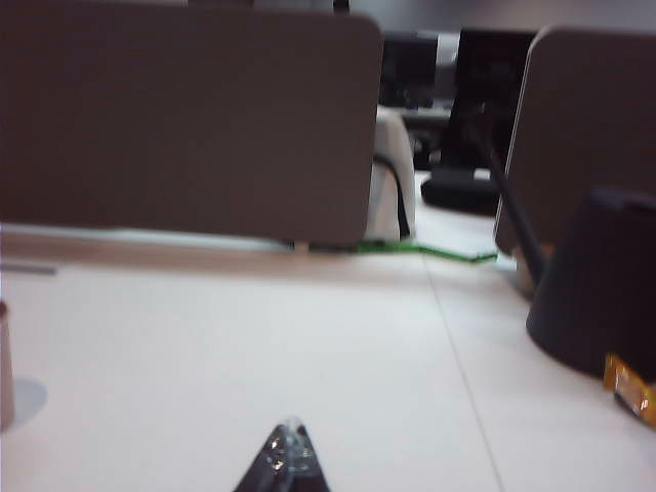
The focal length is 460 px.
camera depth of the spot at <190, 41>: 633 mm
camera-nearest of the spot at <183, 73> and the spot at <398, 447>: the spot at <398, 447>
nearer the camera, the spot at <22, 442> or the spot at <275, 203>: the spot at <22, 442>
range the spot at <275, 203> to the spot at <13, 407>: 426 mm
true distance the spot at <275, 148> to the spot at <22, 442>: 466 mm
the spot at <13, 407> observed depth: 390 mm
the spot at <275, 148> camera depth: 687 mm
